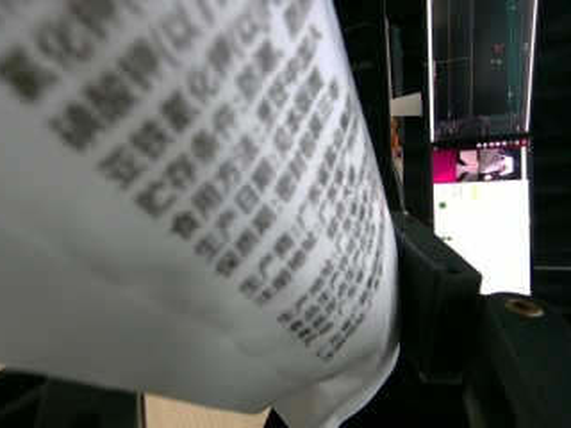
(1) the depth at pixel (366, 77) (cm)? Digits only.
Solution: 187.6
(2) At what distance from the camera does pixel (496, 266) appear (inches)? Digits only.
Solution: 87.1
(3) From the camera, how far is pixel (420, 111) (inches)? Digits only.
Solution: 69.8
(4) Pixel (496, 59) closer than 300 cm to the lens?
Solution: Yes.
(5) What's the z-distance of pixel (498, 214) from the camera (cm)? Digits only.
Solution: 218.2
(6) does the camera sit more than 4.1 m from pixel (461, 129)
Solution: No.
